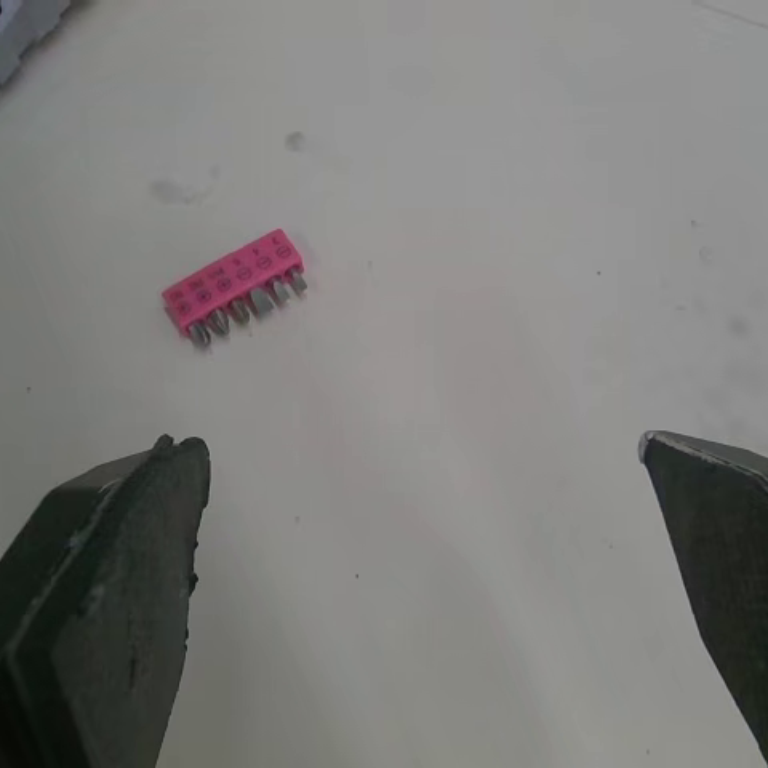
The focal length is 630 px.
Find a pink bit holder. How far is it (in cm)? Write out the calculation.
Location: (240, 287)
Endpoints: (175, 323), (300, 254)
Span in pixels = √((300 − 175)² + (323 − 254)²) = 143 px
True span ≈ 4.5 cm
Distance = focal length × true span ÷ span in pixels = 630 × 4.5 ÷ 143 = 19.8 cm
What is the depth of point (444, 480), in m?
0.187
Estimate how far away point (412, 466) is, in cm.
19.0
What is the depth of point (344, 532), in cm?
18.0
